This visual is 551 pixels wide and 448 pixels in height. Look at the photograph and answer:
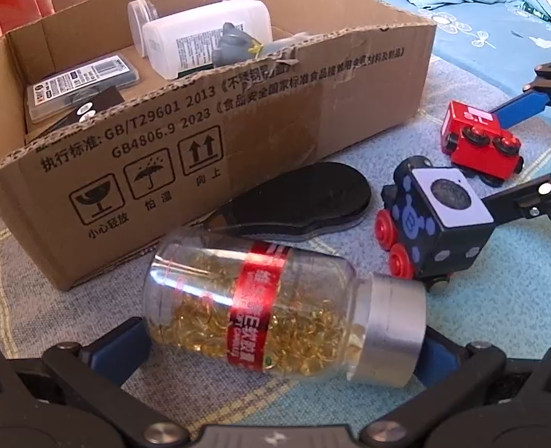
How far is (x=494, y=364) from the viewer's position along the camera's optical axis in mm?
78

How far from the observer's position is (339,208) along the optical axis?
18.2 centimetres

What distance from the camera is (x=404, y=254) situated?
0.154 m

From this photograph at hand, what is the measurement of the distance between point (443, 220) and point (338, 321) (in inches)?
2.10

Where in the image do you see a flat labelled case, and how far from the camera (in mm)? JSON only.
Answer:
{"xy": [83, 85], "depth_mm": 241}

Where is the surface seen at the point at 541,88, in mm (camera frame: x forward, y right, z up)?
(209, 189, 97)

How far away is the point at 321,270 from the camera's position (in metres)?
0.121

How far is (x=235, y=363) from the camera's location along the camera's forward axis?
0.115 meters

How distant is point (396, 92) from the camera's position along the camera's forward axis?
21.3 centimetres

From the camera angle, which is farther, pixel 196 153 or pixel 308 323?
pixel 196 153

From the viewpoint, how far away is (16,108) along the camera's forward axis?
0.703ft

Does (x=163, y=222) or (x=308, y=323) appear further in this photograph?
(x=163, y=222)

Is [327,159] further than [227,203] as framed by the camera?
Yes

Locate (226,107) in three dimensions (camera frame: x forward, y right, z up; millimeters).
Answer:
(150, -20, 48)

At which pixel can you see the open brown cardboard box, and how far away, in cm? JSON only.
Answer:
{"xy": [258, 143], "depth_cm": 17.6}

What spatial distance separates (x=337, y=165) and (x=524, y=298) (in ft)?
0.403

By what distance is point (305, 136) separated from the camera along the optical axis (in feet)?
0.628

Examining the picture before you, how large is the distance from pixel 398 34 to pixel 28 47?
0.302 metres

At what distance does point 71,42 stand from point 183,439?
1.155 ft
